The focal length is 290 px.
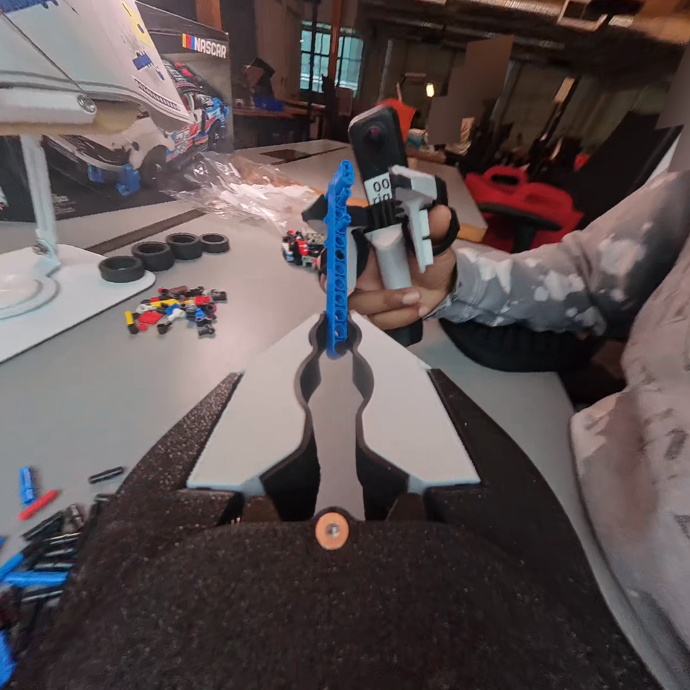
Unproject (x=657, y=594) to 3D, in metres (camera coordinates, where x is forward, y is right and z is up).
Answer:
(0.168, 0.182, -0.145)

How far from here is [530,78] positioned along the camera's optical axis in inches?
182.50

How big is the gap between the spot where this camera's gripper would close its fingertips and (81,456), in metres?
0.191

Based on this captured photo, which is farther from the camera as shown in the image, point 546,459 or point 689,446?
point 546,459

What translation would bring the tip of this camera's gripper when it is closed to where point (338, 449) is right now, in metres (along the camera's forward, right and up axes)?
(0.065, -0.005, -0.093)

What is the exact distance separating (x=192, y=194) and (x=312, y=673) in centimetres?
68.2

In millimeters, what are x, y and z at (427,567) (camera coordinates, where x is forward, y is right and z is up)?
(47, 13, -36)

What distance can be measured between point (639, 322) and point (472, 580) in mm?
319

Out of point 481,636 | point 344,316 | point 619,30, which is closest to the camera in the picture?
point 481,636

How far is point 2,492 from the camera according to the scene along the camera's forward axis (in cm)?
16.3

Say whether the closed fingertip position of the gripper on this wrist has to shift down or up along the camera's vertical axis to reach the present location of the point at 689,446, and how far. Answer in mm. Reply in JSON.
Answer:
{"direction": "down", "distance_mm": 76}

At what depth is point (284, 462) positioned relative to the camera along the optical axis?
0.220ft

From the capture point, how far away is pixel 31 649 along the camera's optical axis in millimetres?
120

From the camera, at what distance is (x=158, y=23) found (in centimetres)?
43.0

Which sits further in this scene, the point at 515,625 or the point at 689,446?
the point at 689,446

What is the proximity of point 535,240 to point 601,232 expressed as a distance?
762 mm

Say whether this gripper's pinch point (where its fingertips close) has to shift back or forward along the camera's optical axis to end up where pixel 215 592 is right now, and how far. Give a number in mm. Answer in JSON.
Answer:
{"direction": "back", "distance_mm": 108}

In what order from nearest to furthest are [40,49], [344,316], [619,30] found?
[344,316] → [40,49] → [619,30]

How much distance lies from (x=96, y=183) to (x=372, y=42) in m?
6.571

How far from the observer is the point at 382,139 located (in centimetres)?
25.6

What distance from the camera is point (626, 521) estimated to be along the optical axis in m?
0.198

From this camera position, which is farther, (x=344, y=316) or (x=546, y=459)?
(x=546, y=459)

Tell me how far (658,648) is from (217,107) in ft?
2.809

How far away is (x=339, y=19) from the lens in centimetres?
450.3

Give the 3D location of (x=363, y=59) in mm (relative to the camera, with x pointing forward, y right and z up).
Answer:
(4919, 321, 4858)

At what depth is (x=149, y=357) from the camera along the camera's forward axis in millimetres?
255

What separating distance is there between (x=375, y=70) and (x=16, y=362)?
22.229 feet
